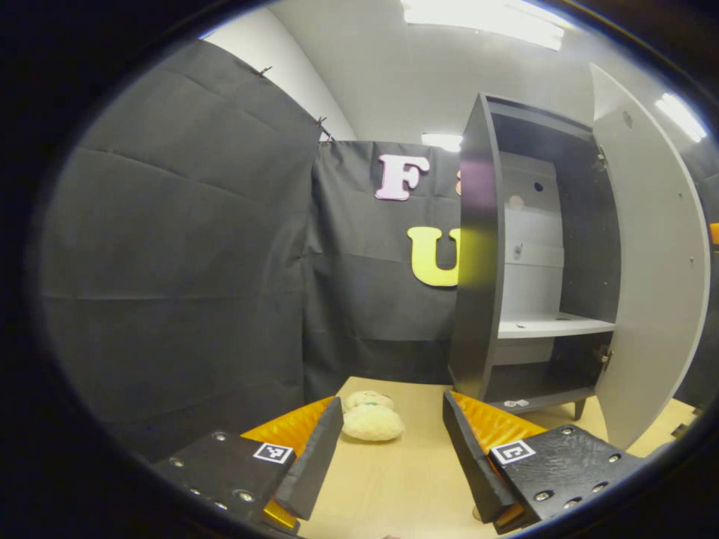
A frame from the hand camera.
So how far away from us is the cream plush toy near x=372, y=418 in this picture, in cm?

~45.1 centimetres

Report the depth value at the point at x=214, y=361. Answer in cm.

~64.6 centimetres

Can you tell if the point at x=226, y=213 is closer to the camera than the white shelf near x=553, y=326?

no

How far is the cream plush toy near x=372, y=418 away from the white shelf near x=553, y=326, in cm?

~48.9 centimetres

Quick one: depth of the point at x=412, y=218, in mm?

~1189 millimetres

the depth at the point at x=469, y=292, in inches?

~22.6 inches

